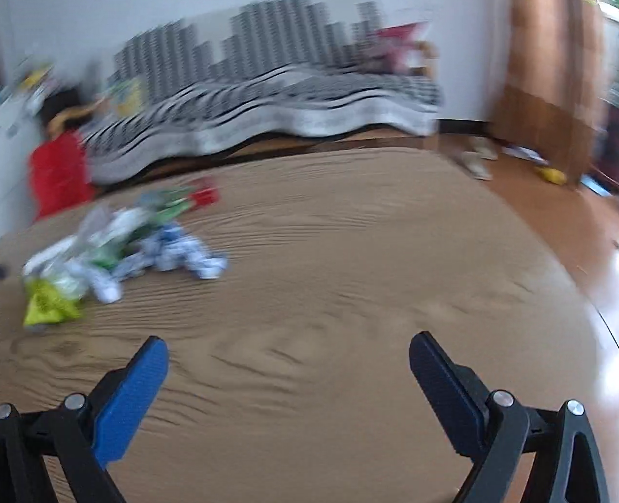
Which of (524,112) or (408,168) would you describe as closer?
(408,168)

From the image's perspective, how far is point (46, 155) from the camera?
84.0 cm

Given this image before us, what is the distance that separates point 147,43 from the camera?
115.7 centimetres

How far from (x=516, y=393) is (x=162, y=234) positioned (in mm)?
395

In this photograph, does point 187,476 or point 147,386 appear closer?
point 147,386

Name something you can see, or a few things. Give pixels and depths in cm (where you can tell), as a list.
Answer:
- yellow-green wrapper (46, 309): 24.4 cm
- wooden floor (580, 210)

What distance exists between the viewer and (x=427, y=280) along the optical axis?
0.28 m

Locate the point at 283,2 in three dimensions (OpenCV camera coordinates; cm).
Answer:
(-11.2, -131.3, 115.8)

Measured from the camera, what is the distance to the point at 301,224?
1.205ft

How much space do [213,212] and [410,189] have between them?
11.31 inches

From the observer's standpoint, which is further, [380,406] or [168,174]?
[168,174]

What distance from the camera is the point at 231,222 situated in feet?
1.26

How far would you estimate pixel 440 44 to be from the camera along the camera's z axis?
1450 mm

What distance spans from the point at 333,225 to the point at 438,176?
8.52 inches

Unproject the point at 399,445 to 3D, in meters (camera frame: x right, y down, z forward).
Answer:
(0.065, 0.132, 0.168)

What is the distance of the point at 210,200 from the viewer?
1.412 ft

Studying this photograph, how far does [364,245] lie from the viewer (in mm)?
329

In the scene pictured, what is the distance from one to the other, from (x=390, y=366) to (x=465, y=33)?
2.19 m
